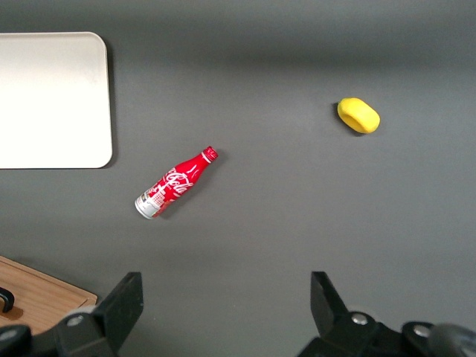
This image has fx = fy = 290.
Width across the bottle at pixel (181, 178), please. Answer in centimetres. Around 5.0 cm across.
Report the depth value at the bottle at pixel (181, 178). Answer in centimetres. Maybe 54.7 cm.
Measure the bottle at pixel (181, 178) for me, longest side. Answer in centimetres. It measures roughly 18.6 cm.
